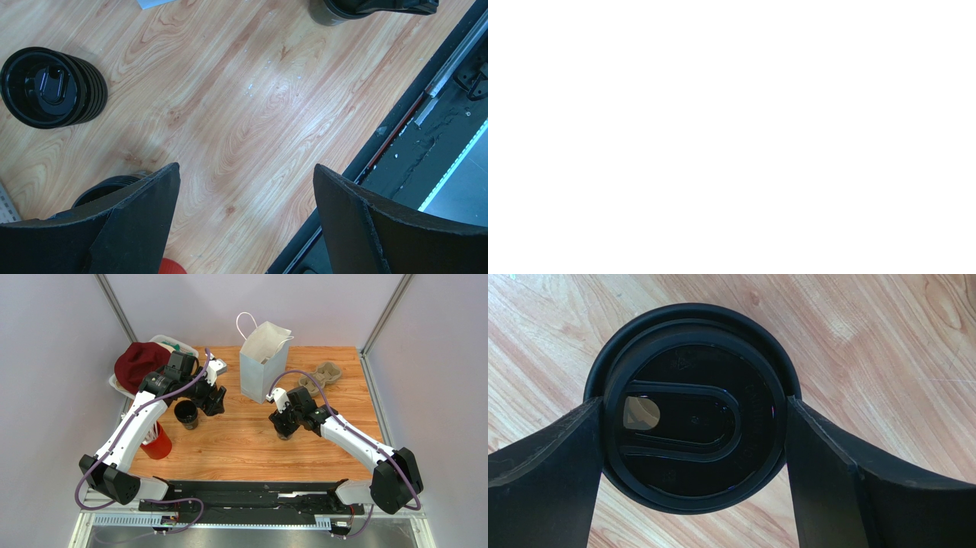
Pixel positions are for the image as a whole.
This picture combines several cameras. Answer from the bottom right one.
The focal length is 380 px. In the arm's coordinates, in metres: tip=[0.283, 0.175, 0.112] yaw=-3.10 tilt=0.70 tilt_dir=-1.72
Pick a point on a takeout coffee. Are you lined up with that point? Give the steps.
Takeout coffee: pixel (693, 417)
Going straight down, the gripper lands at: (691, 407)
Gap right in the image ≈ -0.001 m
Gap up in the image ≈ -0.002 m
Image right, in the arm's axes = (cos(yaw), sin(yaw)) = (cos(-3.10), sin(-3.10)) = (-0.999, -0.042)
Image up, in the arm's axes = (-sin(yaw), cos(yaw)) = (0.042, -0.999)
Move = gap right × image right + gap up × image up = -0.001 × (-0.999, -0.042) + (-0.002) × (0.042, -0.999) = (0.001, 0.002) m
Target = tip + move = (0.283, 0.175) + (0.001, 0.002) = (0.284, 0.177) m
Length of the move = √(0.001² + 0.002²) = 0.002 m
Lined up (within 0.02 m)? 0.002 < 0.02, so yes
